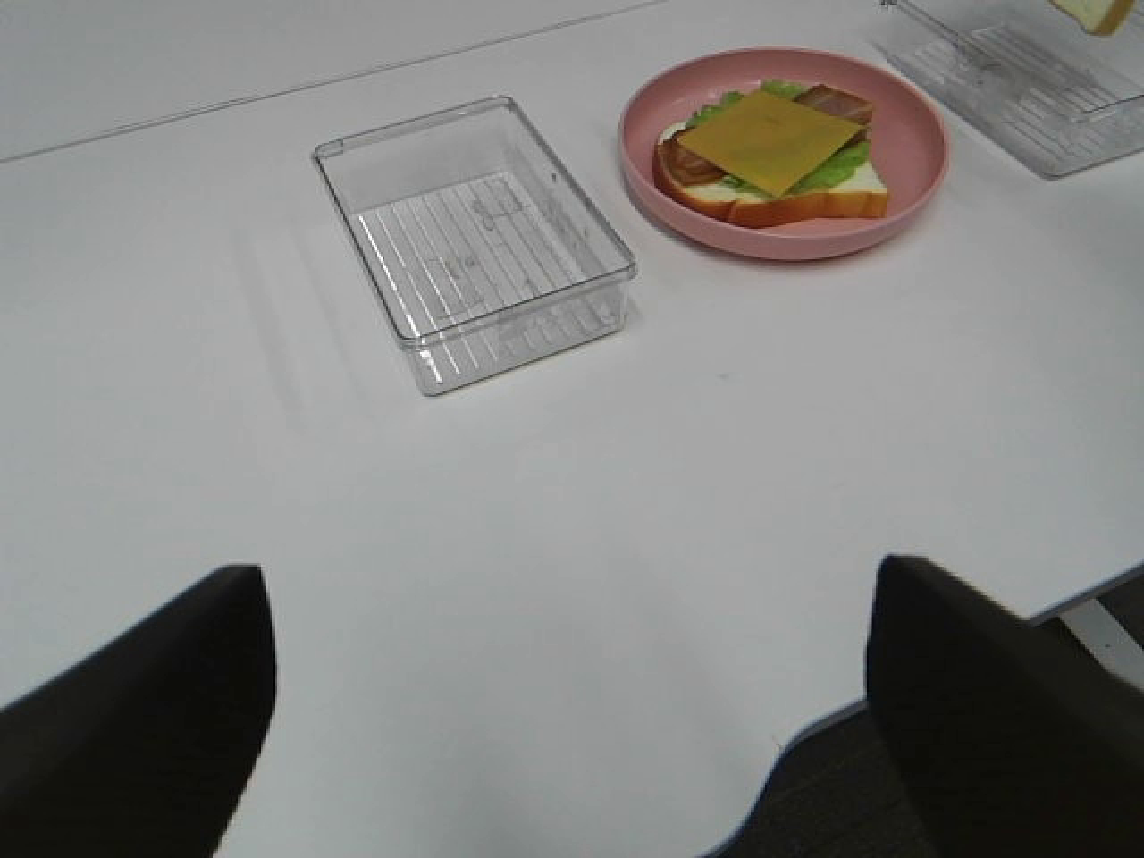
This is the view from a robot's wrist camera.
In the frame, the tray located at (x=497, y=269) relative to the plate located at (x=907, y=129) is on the left.
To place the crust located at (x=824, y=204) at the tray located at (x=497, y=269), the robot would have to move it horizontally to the left in the image.
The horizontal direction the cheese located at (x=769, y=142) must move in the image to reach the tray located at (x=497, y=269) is left.
